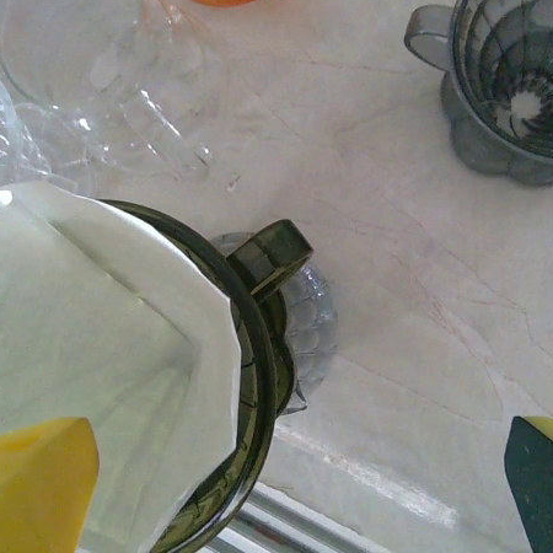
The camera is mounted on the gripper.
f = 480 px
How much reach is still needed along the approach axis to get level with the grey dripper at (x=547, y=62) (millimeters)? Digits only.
211
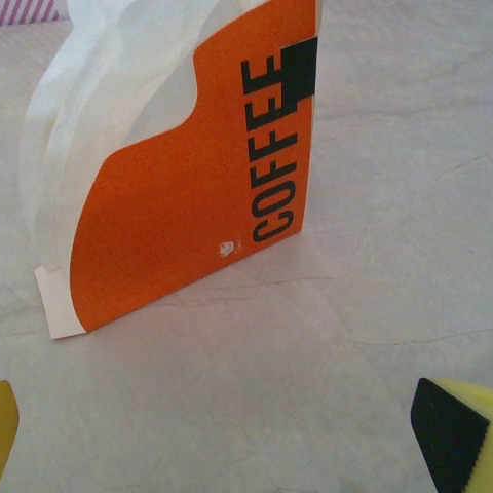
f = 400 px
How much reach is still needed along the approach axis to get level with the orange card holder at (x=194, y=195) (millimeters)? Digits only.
77
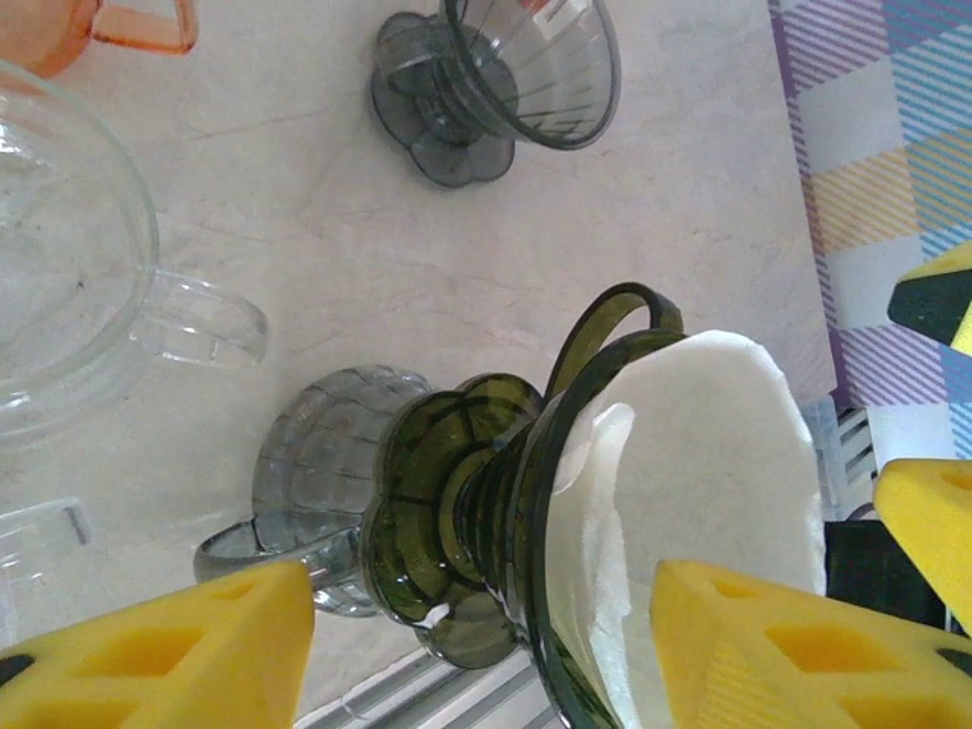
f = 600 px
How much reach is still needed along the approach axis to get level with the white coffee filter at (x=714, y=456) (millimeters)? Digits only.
59
